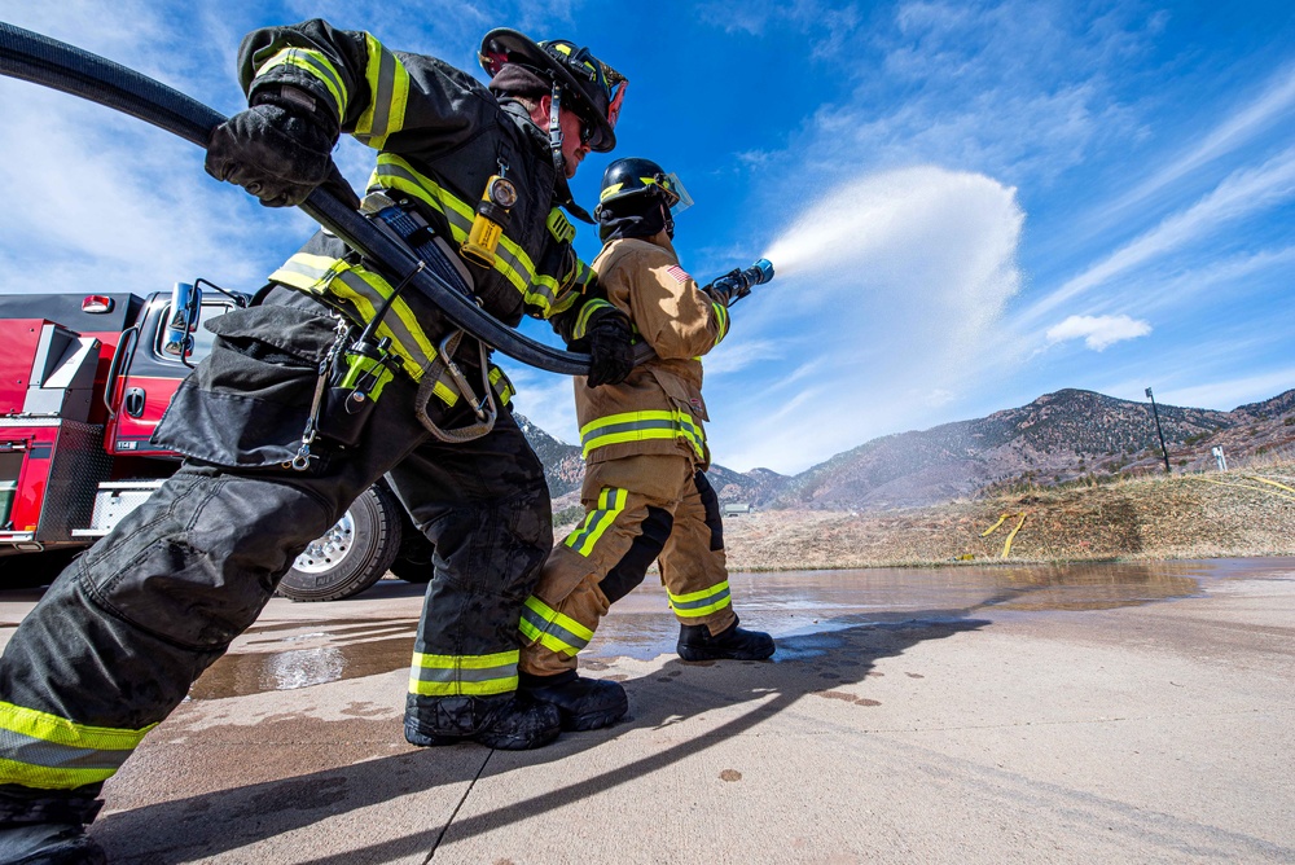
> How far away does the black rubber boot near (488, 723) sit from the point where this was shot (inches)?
57.0
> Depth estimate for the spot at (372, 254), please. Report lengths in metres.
1.292
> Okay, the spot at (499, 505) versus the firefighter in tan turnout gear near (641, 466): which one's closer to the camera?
spot at (499, 505)
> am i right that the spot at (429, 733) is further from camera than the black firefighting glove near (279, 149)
yes
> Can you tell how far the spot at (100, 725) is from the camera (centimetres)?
101.0
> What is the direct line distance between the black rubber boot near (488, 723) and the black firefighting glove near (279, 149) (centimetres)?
111.9
